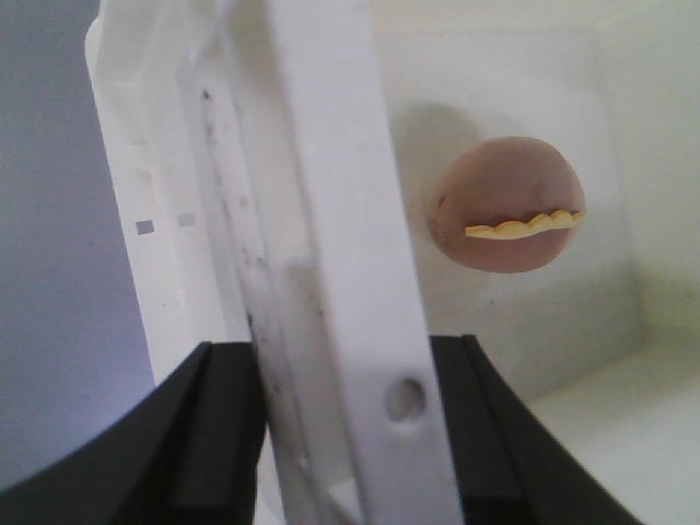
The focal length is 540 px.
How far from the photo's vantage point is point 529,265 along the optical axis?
289 millimetres

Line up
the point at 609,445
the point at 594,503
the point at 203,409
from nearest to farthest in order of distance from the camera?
1. the point at 594,503
2. the point at 203,409
3. the point at 609,445

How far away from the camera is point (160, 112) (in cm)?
23.3

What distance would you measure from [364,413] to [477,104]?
32.2 centimetres

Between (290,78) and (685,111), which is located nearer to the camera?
(290,78)

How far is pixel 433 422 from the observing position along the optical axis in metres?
0.070

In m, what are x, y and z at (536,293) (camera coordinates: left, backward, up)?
(-0.133, -0.364, -0.037)

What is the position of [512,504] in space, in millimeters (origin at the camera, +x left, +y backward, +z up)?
(-21, -64, -31)

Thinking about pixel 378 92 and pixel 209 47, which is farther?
pixel 209 47

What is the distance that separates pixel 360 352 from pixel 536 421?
0.030 m

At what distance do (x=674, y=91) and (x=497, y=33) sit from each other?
0.124 m

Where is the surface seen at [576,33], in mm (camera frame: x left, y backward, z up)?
(-175, -399, 150)

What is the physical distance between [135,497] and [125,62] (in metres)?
0.208

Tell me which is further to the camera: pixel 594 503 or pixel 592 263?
pixel 592 263

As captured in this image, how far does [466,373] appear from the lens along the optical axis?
0.291ft

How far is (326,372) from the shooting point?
0.073 meters

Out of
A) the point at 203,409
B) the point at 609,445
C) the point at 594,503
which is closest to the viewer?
the point at 594,503

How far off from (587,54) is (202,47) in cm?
37.0

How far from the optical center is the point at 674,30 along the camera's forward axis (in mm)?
358

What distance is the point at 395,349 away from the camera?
7.1 centimetres

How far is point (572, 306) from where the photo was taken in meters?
0.379

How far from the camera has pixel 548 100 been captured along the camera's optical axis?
385mm

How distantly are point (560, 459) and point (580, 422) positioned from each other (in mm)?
289
